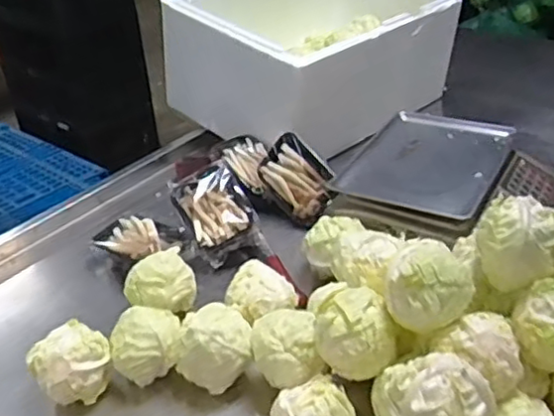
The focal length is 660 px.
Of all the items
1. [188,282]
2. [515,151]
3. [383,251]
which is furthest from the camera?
[515,151]

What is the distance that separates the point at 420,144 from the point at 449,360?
0.649m

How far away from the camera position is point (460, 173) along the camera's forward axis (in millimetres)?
1165

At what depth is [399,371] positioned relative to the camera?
2.285ft

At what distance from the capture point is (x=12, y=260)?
1190mm

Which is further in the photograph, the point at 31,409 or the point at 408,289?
the point at 31,409

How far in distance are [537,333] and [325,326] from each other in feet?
0.776

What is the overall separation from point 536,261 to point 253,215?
0.506 meters

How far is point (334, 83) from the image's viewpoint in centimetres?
137.5

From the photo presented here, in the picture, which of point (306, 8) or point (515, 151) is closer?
point (515, 151)

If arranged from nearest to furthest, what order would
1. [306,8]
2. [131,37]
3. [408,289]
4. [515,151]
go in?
1. [408,289]
2. [515,151]
3. [306,8]
4. [131,37]

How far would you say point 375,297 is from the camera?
80.4cm

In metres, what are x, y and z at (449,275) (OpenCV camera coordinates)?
(0.195, 0.076, 0.750)

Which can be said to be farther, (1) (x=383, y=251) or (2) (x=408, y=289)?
(1) (x=383, y=251)

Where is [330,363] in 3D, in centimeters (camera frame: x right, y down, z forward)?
(6.5, 18.9, 80.6)

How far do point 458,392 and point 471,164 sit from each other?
0.616 m

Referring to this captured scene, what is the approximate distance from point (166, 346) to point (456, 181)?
1.880 feet

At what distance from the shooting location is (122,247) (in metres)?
1.089

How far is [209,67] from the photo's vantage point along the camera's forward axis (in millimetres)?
1429

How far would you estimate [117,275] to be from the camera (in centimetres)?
113.6

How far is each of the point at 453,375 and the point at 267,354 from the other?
25.4cm

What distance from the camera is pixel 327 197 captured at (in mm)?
1194

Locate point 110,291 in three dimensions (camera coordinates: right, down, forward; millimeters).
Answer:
(-286, 143, 1130)
